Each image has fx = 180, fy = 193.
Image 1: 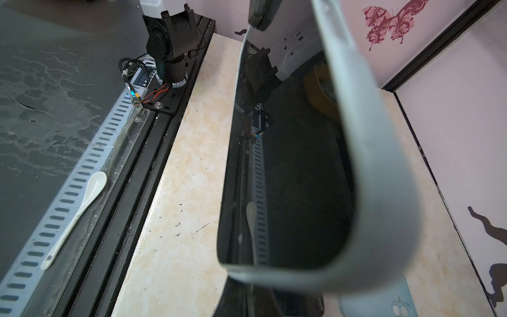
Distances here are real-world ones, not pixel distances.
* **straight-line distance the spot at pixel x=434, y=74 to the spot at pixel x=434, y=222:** 465 millimeters
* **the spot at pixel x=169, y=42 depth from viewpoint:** 319 millimeters
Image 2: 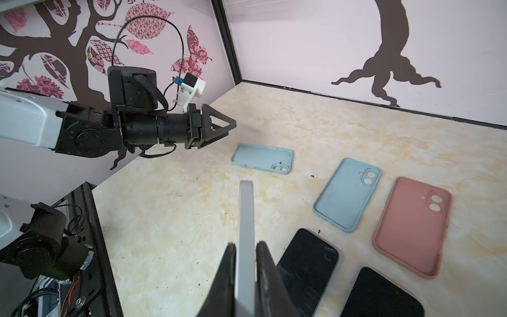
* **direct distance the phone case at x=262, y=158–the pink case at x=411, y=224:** 307 millimeters
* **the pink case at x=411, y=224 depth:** 282 millimeters
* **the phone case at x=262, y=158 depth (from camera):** 473 millimeters
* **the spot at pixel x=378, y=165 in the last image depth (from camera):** 371 millimeters
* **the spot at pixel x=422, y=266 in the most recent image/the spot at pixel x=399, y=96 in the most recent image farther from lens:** the spot at pixel x=399, y=96 in the most recent image
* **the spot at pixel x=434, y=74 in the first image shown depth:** 593 millimeters
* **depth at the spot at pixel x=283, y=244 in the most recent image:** 315 millimeters
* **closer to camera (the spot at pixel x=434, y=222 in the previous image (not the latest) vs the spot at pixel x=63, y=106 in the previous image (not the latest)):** the spot at pixel x=63, y=106 in the previous image (not the latest)
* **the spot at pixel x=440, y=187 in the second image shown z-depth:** 310 millimeters
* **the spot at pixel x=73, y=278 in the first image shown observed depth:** 234 millimeters
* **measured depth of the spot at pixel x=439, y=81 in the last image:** 418 millimeters
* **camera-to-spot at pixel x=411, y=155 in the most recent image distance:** 366 millimeters
